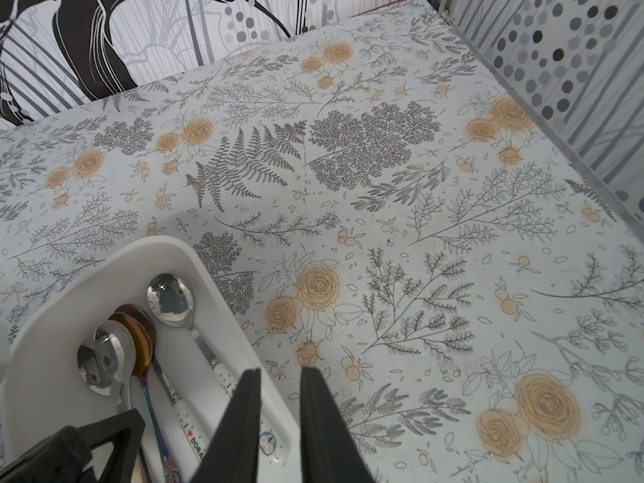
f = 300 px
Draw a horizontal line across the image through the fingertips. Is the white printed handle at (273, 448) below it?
Yes.
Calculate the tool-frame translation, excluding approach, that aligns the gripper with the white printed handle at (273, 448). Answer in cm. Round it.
It's 1 cm to the left and 15 cm down.
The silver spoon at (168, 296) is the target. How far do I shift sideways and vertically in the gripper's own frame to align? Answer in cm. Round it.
The sideways and vertical offset from the gripper's axis to the silver spoon at (168, 296) is 10 cm to the left and 10 cm down.
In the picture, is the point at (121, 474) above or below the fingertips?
In the picture, the point at (121, 474) is below the fingertips.
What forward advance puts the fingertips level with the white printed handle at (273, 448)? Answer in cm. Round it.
Roughly 6 cm ahead of the tips.
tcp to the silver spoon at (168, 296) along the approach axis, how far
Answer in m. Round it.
The silver spoon at (168, 296): 0.15 m.
